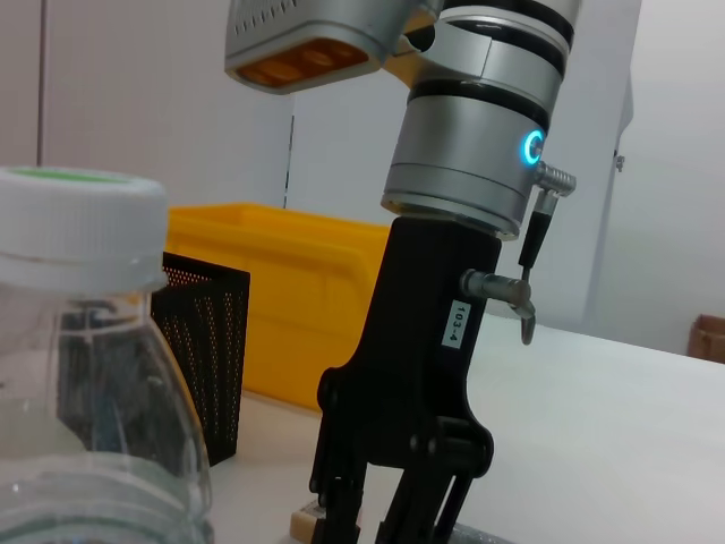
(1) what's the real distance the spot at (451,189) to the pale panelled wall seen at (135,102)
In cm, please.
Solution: 45.8 cm
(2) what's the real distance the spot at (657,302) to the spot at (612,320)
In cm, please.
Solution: 16.3 cm
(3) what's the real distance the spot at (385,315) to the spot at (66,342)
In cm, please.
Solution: 17.9 cm
